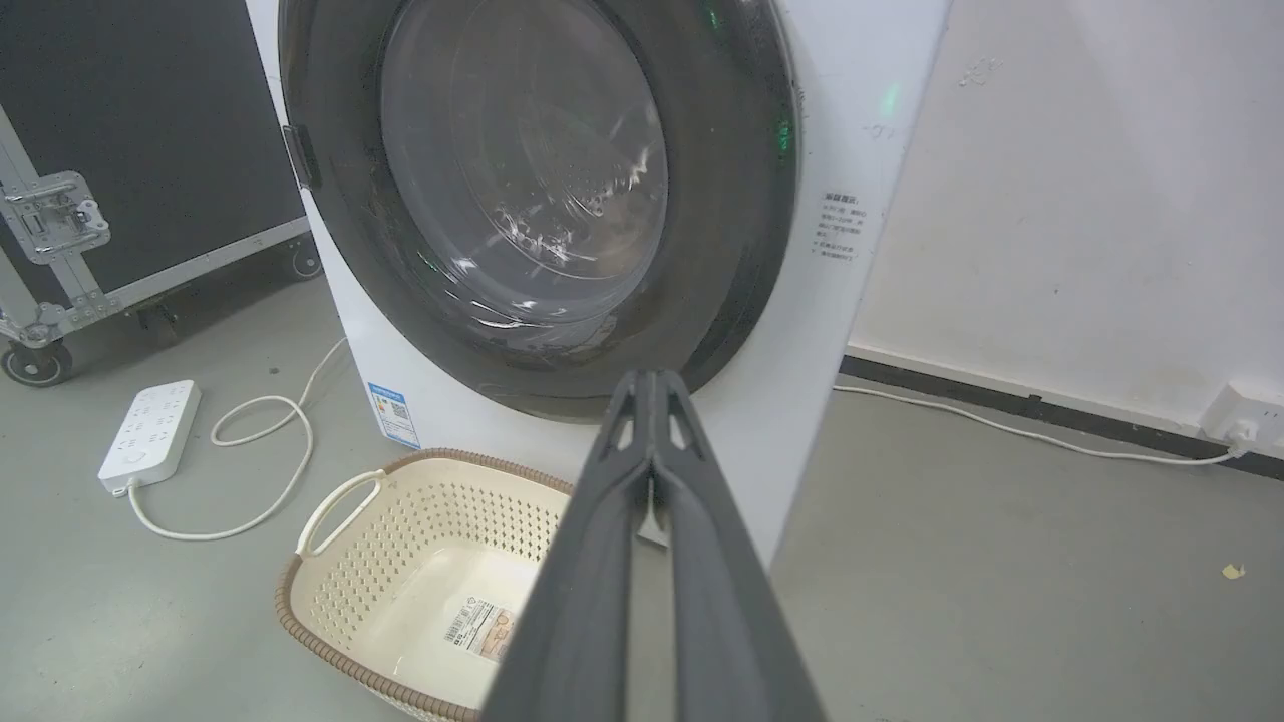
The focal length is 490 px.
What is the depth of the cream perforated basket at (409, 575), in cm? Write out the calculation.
Actual size ≈ 25.2 cm
Edge pixels: (363, 684), (462, 452)
Size in pixels = √((462 − 363)² + (684 − 452)²) = 252 px
Distance = focal length × actual size ÷ size in pixels = 490 × 25.2 ÷ 252 = 49.0 cm
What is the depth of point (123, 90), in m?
0.796
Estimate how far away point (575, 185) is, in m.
0.459
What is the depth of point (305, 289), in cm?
127.4
